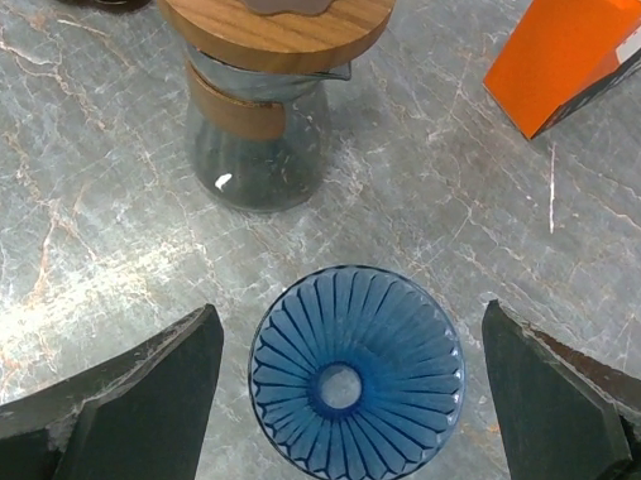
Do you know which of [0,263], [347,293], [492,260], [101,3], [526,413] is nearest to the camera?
[526,413]

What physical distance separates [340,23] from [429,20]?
0.222 metres

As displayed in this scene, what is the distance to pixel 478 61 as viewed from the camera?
394 millimetres

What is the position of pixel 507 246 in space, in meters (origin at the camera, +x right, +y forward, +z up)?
(0.122, 0.348, -0.005)

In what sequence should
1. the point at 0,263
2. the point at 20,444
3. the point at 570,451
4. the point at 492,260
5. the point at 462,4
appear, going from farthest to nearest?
the point at 462,4 → the point at 492,260 → the point at 0,263 → the point at 570,451 → the point at 20,444

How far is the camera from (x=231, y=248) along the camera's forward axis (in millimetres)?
330

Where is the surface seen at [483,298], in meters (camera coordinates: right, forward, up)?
(0.102, 0.335, -0.037)

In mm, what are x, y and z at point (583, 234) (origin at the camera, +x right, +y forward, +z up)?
(178, 357, 4)

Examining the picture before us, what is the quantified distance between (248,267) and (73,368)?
0.353 ft

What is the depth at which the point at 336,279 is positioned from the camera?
25.2 cm

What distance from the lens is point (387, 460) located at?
0.232 meters

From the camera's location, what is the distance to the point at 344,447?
25.1cm

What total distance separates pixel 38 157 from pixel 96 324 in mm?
109

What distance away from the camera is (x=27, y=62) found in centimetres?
35.6

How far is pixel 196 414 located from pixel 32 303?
8.76 inches

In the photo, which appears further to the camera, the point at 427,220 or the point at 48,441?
the point at 427,220

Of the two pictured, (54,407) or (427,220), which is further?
(427,220)

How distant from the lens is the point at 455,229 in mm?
349

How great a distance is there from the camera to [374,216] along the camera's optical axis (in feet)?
1.133

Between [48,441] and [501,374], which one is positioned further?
[501,374]

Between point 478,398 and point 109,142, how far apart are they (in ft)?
0.890

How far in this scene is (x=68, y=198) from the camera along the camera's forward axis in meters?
0.329

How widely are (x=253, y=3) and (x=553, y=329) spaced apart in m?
0.258
